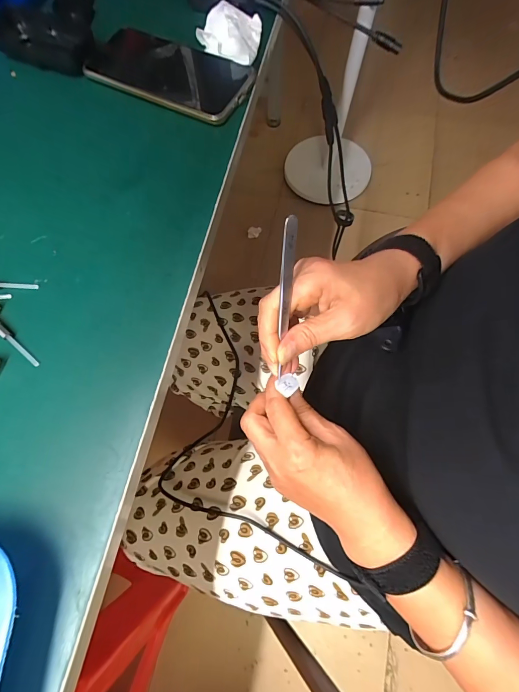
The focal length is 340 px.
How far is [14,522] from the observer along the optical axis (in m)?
0.210

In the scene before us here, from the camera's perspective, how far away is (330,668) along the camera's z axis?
30.84 inches

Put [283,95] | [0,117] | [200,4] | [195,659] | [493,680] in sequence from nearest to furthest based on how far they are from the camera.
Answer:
1. [493,680]
2. [0,117]
3. [200,4]
4. [195,659]
5. [283,95]

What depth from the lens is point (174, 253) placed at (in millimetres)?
273

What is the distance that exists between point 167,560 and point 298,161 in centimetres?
108.0

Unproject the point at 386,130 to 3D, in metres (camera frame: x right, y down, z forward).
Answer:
(0.461, -0.785, 1.261)

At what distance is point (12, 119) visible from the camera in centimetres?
32.1

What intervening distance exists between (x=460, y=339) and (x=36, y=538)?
323mm

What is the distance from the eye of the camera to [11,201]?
29.4 cm

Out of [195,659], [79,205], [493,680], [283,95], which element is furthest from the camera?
[283,95]

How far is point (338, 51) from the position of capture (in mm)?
866

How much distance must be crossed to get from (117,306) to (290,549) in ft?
1.069

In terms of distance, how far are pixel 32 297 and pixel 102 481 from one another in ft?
0.506

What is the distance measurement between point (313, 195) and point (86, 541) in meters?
1.081

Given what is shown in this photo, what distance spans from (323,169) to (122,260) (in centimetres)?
97.9

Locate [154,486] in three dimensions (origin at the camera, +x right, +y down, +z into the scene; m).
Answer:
(-0.147, 0.195, 0.474)

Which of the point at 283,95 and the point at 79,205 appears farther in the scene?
the point at 283,95

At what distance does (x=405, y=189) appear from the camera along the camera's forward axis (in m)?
1.131

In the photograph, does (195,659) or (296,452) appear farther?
(195,659)

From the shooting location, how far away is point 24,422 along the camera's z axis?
23.1 cm

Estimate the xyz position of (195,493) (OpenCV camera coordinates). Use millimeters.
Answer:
(-84, 191, 445)

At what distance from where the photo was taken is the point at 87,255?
274mm

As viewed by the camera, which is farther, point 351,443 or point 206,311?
point 206,311
